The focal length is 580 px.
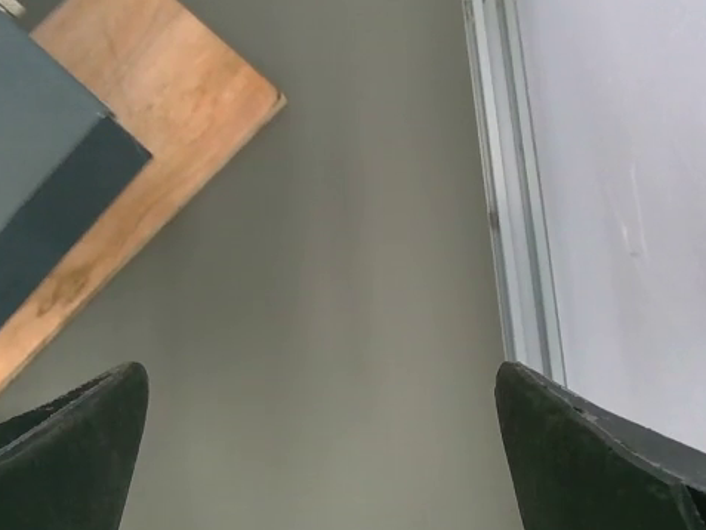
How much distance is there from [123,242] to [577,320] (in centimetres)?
38.5

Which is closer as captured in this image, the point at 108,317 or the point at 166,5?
the point at 108,317

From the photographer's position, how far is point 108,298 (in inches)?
19.67

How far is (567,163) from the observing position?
459mm

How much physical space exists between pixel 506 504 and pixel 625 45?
0.34 meters

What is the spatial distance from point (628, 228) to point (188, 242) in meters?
0.35

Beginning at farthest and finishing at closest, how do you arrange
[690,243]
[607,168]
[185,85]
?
[185,85], [607,168], [690,243]

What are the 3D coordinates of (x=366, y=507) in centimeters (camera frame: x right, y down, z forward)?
(1.1, 19.8, 46.5)

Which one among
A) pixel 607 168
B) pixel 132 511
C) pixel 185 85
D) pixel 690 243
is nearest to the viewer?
pixel 690 243

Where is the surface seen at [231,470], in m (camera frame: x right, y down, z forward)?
(-0.101, 0.171, 0.472)

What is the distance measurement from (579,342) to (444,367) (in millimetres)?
109

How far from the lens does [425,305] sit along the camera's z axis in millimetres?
495

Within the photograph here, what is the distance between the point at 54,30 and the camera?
1.763 feet

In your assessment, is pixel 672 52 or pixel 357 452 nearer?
pixel 672 52

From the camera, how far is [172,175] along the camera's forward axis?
0.51m

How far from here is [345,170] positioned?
51.8 cm

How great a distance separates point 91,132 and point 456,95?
1.312 ft

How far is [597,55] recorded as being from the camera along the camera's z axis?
1.290ft

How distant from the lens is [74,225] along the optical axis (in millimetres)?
214

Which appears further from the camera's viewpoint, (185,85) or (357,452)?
(185,85)

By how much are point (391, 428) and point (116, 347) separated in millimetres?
246

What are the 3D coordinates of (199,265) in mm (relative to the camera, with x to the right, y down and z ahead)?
(-134, 1, 503)

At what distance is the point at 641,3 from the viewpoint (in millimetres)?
334
